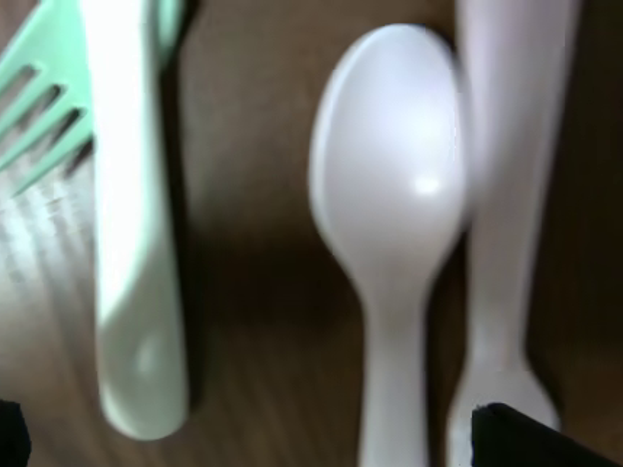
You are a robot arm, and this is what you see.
Input: With the camera turned upside down around its lens axis, which side of the white spoon seen at (387, 158) would the white fork seen at (516, 31) be on, left or right?
Output: Left
Input: To approach the white fork seen at (516, 31) from the side facing the white spoon seen at (387, 158), do I come in from the right or left, in the camera view?
Output: Left
